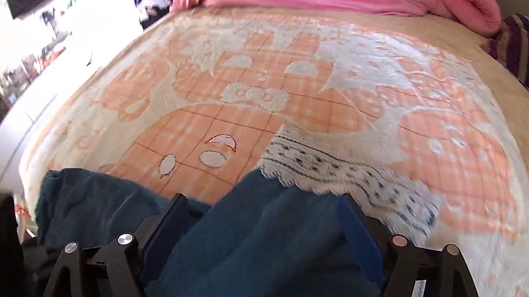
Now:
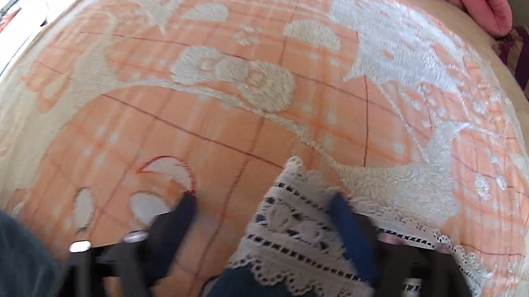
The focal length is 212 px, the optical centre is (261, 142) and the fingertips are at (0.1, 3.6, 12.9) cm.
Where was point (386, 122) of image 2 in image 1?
[344, 111]
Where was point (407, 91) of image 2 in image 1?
[363, 92]
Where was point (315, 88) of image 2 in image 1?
[300, 98]
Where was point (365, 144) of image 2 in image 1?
[328, 122]
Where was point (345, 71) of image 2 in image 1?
[319, 87]
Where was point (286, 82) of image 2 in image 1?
[284, 97]
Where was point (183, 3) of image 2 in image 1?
[221, 55]
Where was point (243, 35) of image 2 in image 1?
[261, 75]
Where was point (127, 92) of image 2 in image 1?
[195, 107]
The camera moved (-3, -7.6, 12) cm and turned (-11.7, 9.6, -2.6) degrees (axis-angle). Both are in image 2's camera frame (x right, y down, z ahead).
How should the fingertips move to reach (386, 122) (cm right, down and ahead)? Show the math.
In image 1: (344, 111)
Lens distortion: too large to triangulate
Depth by eye ≈ 14.4 cm
Right of the camera ≈ 9.8 cm
Down from the camera ≈ -1.6 cm
From the fingertips = (right, down, depth) - fingertips = (9.8, -1.6, 14.4) - (0.1, 3.6, 12.9) = (9.7, -5.2, 1.5) cm
Would the fingertips close on that exact spot? no
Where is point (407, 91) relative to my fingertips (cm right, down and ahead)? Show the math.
In image 1: (363, 92)
Lens distortion: too large to triangulate
Depth by eye ≈ 16.2 cm
Right of the camera ≈ 14.0 cm
Down from the camera ≈ -4.9 cm
From the fingertips = (right, down, depth) - fingertips = (14.0, -4.9, 16.2) - (0.1, 3.6, 12.9) = (13.9, -8.5, 3.3) cm
Would the fingertips close on that exact spot? no
